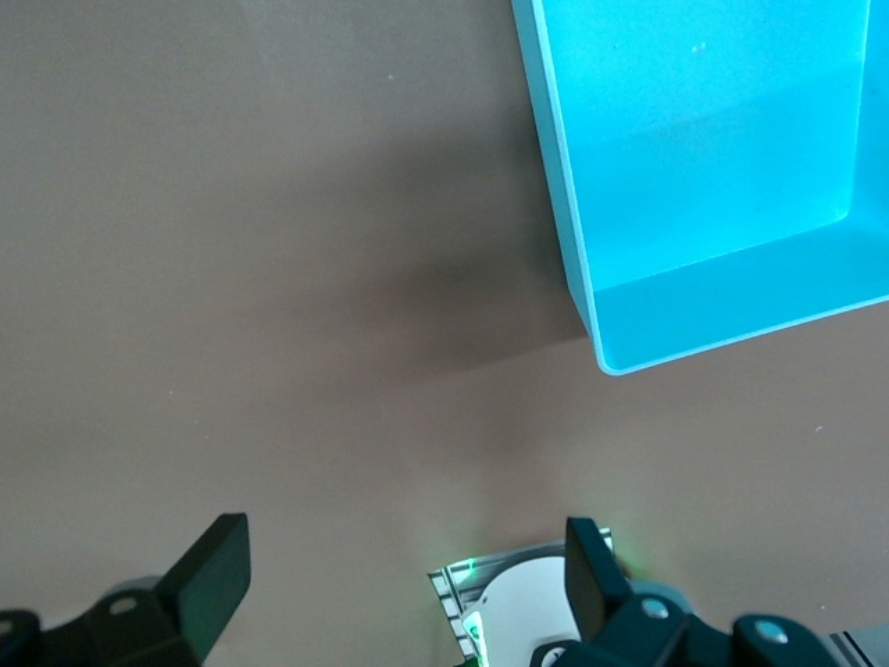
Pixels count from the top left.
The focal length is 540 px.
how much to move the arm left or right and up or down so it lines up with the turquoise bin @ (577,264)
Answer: Right: 8.9 cm, up: 8.3 cm
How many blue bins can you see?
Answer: Just one
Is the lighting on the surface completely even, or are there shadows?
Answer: There are shadows, including a soft dark one on the surface to the left of the bin.
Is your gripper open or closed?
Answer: Your gripper is open, with a wide gap between its two dark fingers.
